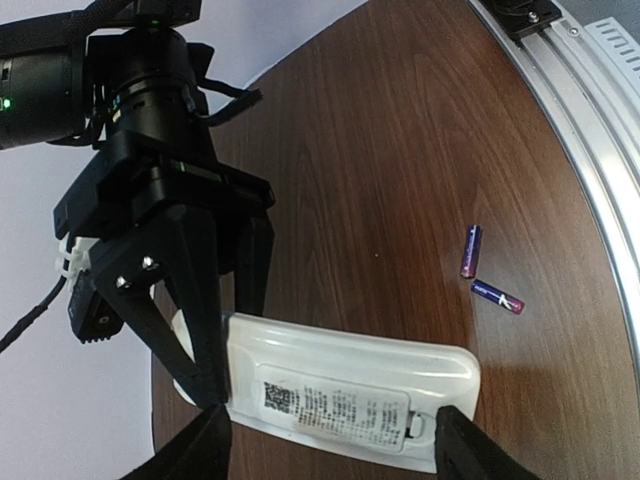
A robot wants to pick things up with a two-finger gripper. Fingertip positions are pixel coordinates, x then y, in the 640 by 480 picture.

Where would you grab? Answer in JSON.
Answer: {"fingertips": [[486, 319], [504, 271]]}

